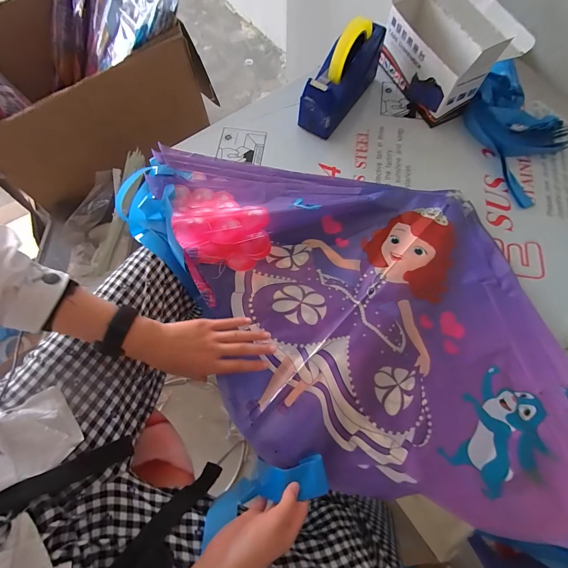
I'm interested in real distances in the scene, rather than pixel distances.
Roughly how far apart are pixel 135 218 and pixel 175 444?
1.290 ft

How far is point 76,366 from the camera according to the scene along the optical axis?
15.45 inches

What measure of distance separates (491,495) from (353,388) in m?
0.23

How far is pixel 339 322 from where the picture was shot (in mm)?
460

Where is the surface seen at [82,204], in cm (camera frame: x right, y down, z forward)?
(-58.1, -22.7, 84.6)

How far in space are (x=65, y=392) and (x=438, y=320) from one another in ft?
1.77

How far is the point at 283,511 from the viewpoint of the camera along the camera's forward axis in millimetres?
324

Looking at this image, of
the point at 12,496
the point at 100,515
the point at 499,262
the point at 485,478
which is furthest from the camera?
the point at 499,262

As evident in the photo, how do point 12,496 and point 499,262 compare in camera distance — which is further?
point 499,262

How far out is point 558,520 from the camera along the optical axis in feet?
1.25

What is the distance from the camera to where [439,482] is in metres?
0.40

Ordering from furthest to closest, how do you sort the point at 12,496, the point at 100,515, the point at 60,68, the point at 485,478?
the point at 60,68 → the point at 485,478 → the point at 100,515 → the point at 12,496

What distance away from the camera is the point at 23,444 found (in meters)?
0.33

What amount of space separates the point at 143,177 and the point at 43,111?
0.41 meters

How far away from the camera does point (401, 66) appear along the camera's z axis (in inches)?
23.44

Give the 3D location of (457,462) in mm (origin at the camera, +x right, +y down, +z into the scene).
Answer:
(244, 252, 405)

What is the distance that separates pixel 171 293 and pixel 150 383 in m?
0.14

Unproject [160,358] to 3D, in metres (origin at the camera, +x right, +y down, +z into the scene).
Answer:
(-0.162, 0.098, 0.380)

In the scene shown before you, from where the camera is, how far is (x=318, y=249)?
0.51 metres

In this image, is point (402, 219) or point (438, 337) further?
point (402, 219)

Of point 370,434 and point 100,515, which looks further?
point 370,434

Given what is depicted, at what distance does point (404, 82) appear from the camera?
0.61 metres

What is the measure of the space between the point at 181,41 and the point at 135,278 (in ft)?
2.43
